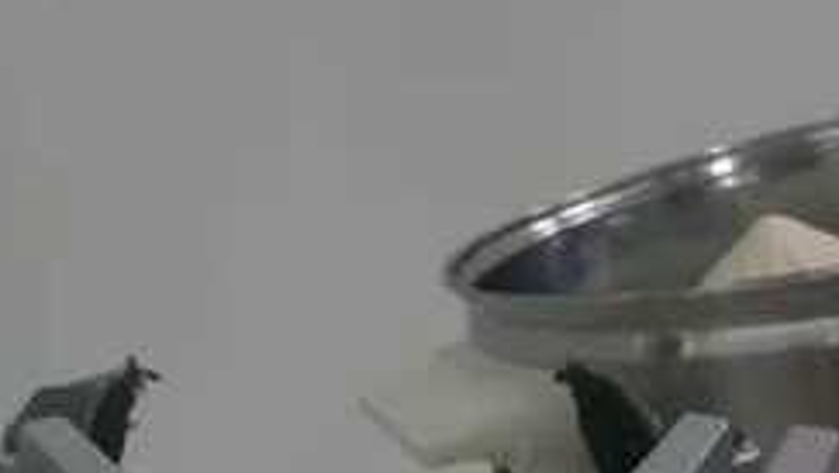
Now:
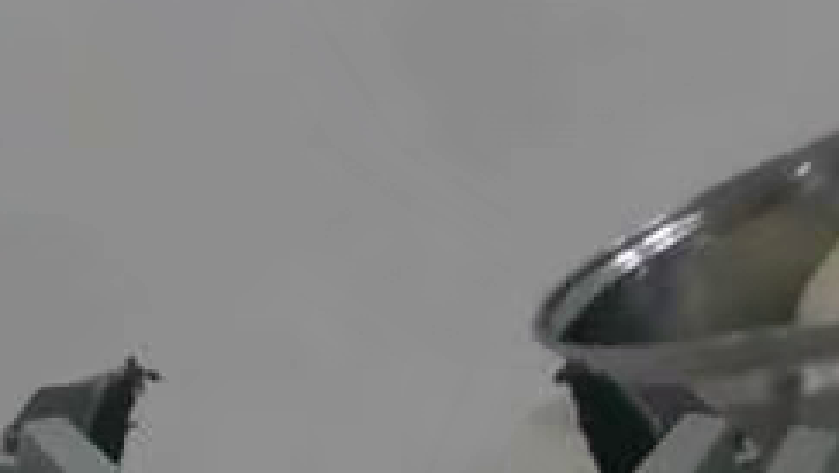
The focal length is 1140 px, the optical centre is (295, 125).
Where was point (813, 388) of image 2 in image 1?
[691, 351]
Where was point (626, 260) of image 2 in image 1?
[543, 228]
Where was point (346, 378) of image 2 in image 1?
[262, 309]
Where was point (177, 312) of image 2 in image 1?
[108, 222]
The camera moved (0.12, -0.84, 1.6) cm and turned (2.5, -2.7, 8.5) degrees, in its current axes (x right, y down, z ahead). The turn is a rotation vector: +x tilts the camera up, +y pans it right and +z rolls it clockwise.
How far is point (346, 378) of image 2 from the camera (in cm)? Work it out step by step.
Same point in image 1: (262, 309)
Lens distortion: small
With the camera's turn undone = (262, 309) rotated by (-2.5, 2.7, -8.5) degrees = (347, 359)
Shift in y = 359 - 378 = -19 px
Pixels from centre = 359 - 125 = 234 px
Depth = (focal length × move down - pixels from centre × move ahead) / shift = (1140 × (-0.84) - 234 × 1.6) / (-19) = (-957.6 - 374.4) / (-19) = -1332 / (-19) = 70.1 cm
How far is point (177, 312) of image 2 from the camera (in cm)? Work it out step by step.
Same point in image 1: (108, 222)
Lens distortion: small
With the camera's turn undone = (108, 222) rotated by (-2.5, 2.7, -8.5) degrees = (182, 294)
Shift in y = 294 - 312 = -18 px
Pixels from centre = 294 - 125 = 169 px
Depth = (focal length × move down - pixels from centre × move ahead) / shift = (1140 × (-0.84) - 169 × 1.6) / (-18) = (-957.6 - 270.4) / (-18) = -1228 / (-18) = 68.2 cm
